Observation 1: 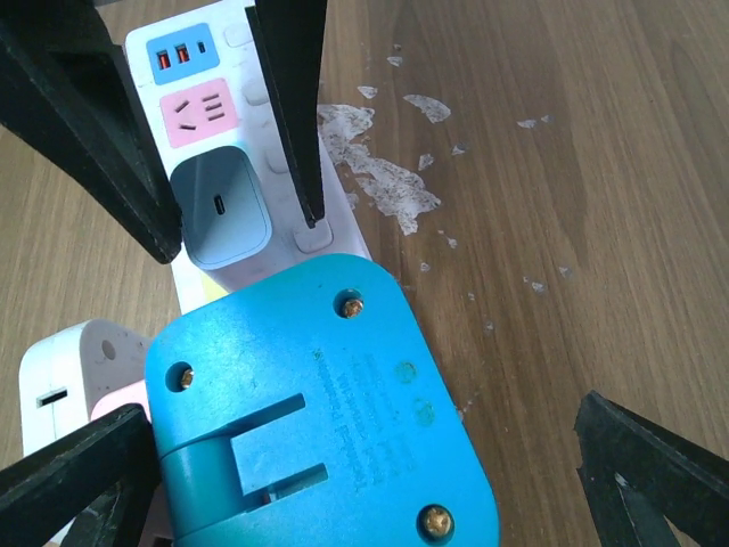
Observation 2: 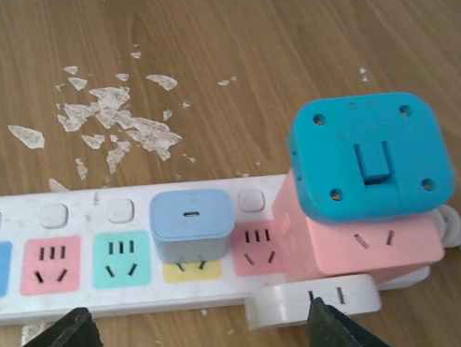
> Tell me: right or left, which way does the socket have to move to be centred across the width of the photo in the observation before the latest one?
Right
